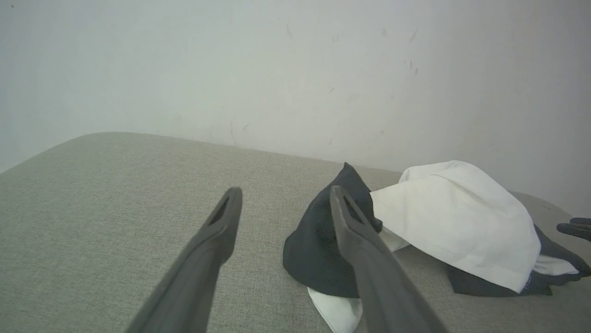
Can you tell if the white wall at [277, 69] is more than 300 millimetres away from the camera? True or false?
true
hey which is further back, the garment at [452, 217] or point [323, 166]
Point [323, 166] is farther.
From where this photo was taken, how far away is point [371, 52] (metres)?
About 0.493 metres from the camera.
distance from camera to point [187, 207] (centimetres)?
Estimated at 27.2 centimetres.
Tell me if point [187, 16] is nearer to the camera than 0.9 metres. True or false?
true
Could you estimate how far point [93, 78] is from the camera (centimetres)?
Estimated at 53.4 centimetres.
